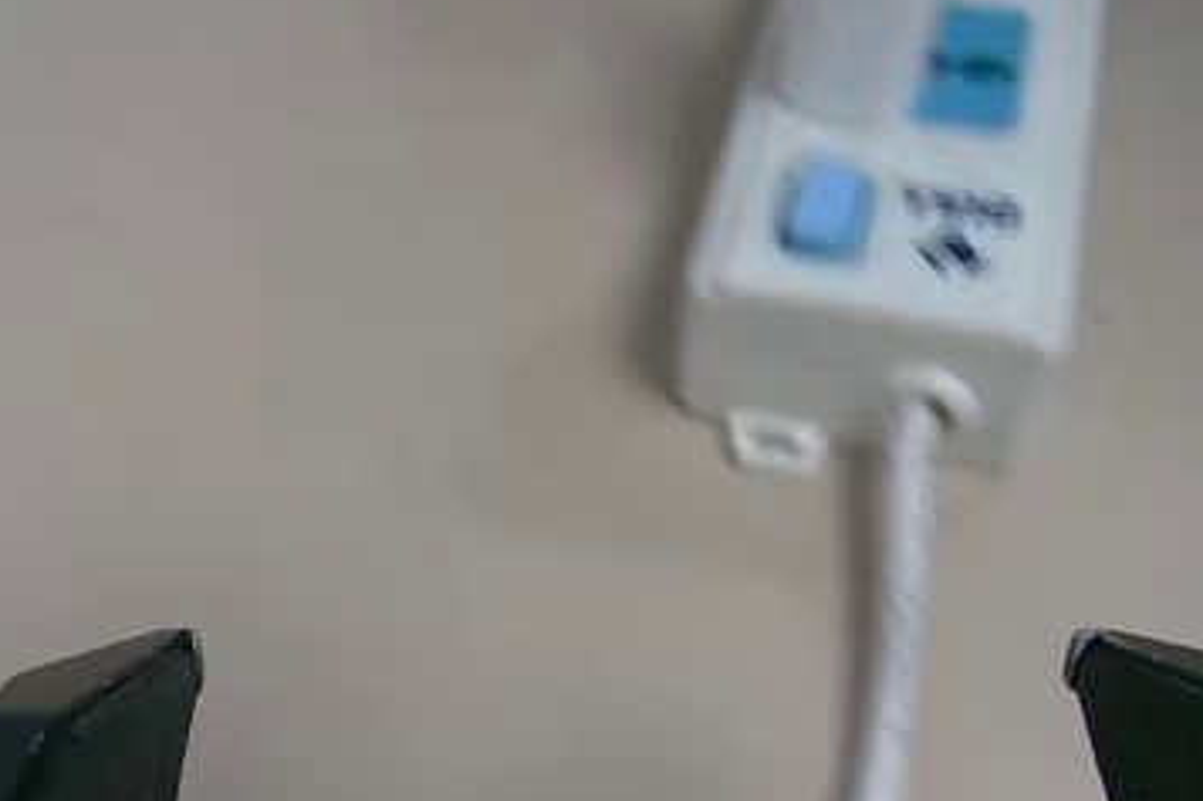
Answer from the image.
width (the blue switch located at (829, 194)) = 1.3 cm
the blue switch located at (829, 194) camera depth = 20.5 cm
